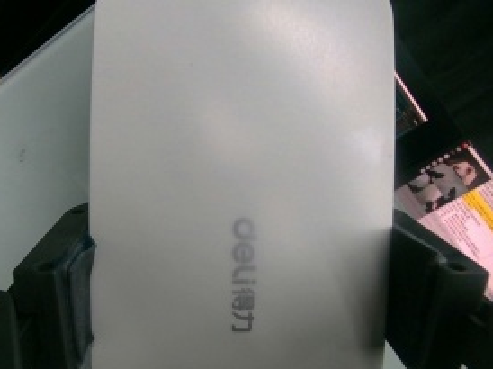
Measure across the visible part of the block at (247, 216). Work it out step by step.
Actual span ≈ 6.2 cm
Opposite edges: (90, 216), (391, 216)
Span in pixels = 391 - 90 = 301 px
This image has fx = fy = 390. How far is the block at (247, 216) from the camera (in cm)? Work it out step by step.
Depth = focal length · actual span / span in pixels = 390 · 6.2 / 301 = 8.0 cm
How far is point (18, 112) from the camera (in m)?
0.11
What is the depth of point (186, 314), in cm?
8.1
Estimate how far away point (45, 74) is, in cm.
11.1
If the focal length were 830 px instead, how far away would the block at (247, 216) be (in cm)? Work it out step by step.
Depth = focal length · actual span / span in pixels = 830 · 6.2 / 301 = 17.1 cm
